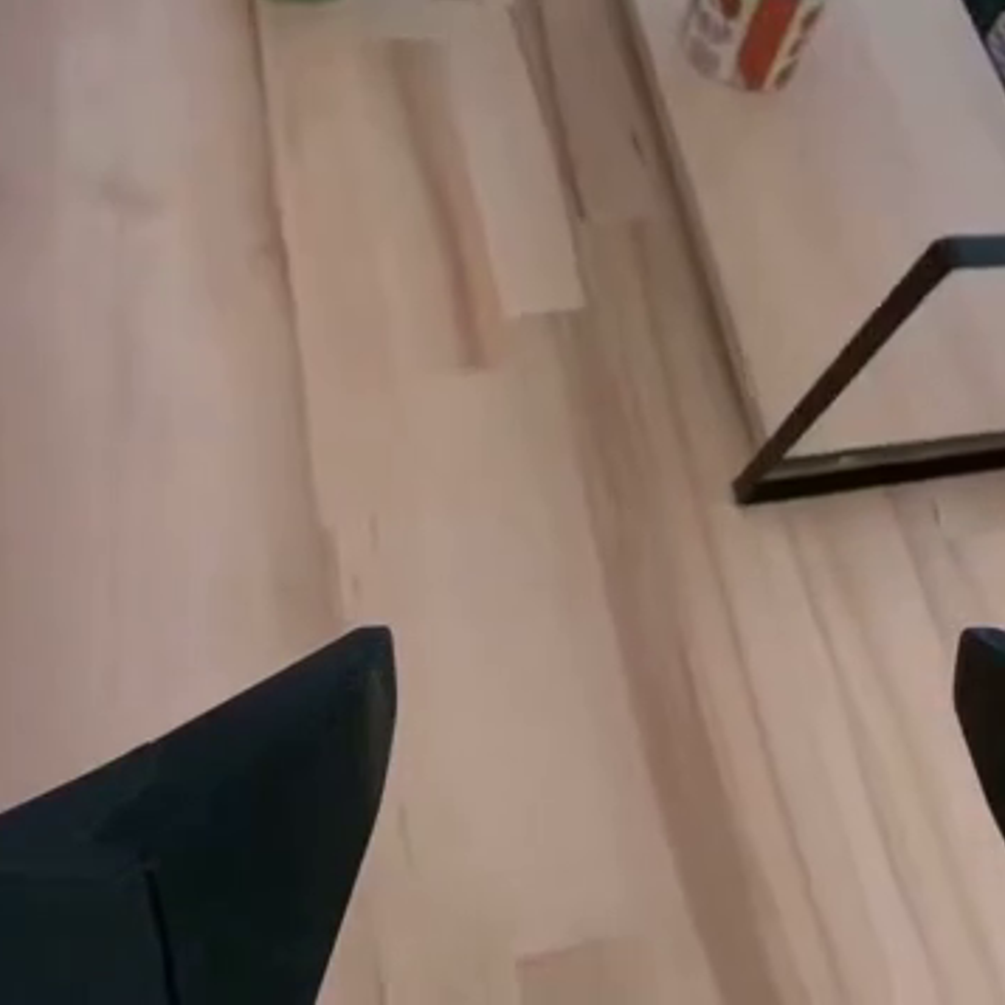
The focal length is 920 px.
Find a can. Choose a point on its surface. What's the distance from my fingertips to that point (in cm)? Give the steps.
Where the fingertips would meet: at (690, 662), depth: about 10.9 cm
Can: at (764, 38), depth: about 42.8 cm
Ahead = object depth - fingertip depth = 42.8 - 10.9 = 31.9 cm
Right of the fingertips: about 6.6 cm
Down from the fingertips: about -23.8 cm
Straight-line distance = sqrt(ahead^2 + right^2 + down^2) = sqrt(31.9^2 + 6.6^2 + (-23.8)^2) = 40.3 cm
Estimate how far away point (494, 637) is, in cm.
37.1
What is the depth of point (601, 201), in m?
0.468
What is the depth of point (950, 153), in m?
0.469
